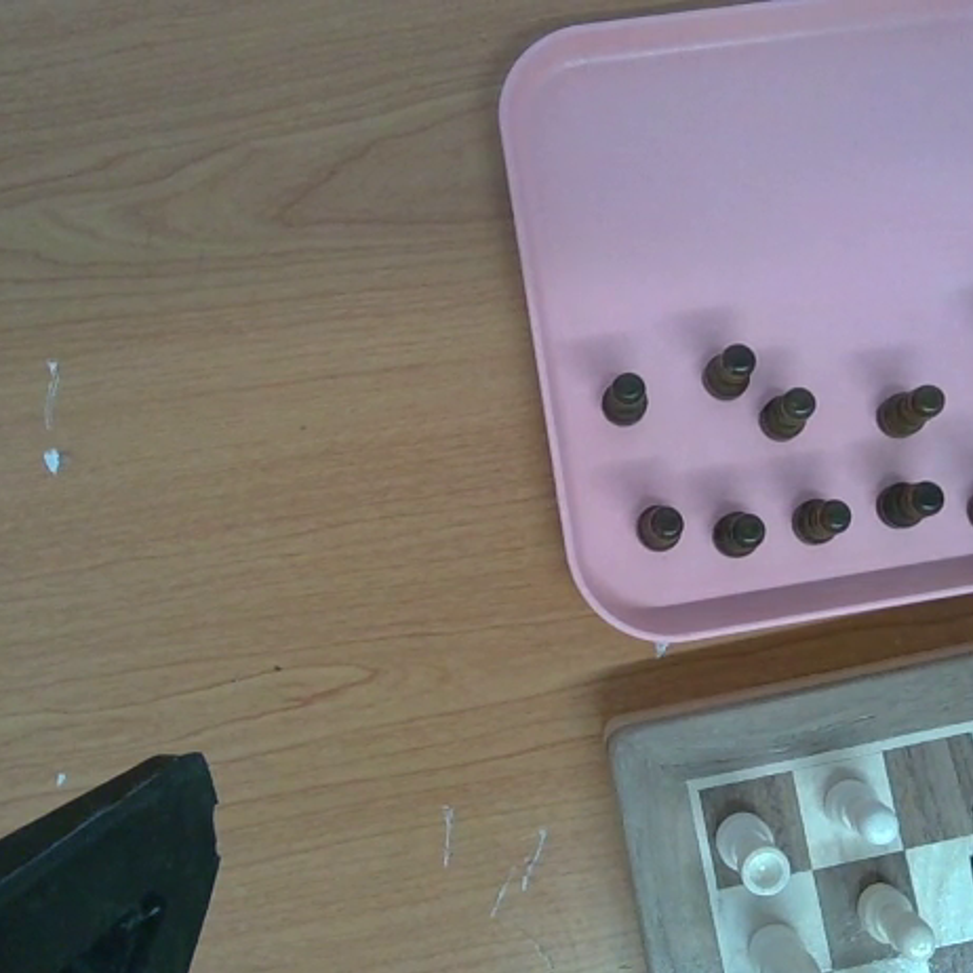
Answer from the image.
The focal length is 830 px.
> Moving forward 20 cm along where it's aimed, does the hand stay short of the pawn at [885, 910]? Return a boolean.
false
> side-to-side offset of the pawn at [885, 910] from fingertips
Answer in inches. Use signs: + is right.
3.4
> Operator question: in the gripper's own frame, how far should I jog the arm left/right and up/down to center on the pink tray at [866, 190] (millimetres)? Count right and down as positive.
[99, -51]
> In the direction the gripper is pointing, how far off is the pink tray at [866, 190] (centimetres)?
25.1
